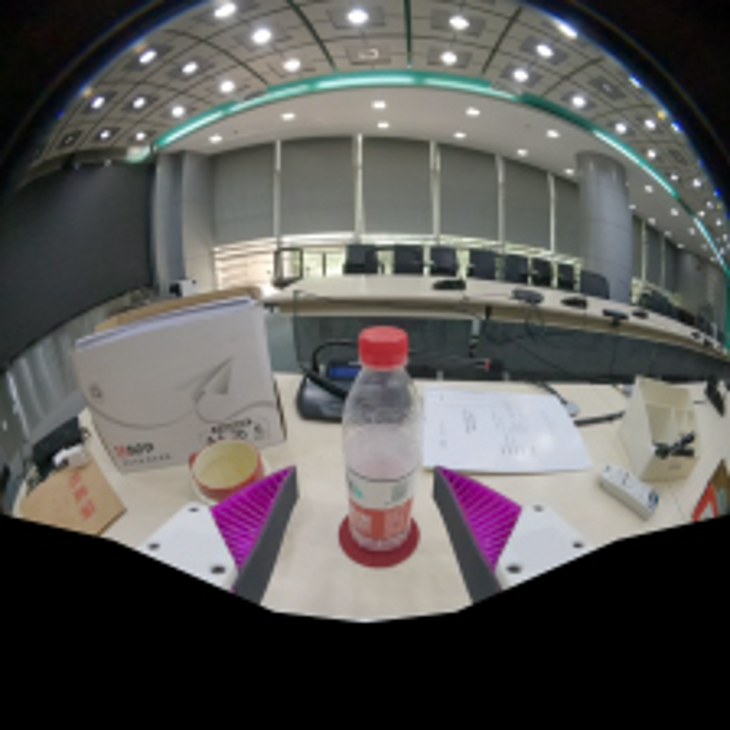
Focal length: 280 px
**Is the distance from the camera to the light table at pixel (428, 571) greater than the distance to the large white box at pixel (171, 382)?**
No.

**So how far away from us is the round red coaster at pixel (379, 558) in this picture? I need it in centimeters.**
24.3 cm, roughly.

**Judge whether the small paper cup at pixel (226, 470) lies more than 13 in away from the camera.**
No.

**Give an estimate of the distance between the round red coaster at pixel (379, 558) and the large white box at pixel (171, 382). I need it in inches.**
Roughly 12.7 in in a straight line.

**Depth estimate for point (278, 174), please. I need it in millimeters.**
It's about 3914 mm away.

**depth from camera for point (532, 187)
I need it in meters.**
Its depth is about 4.134 m.

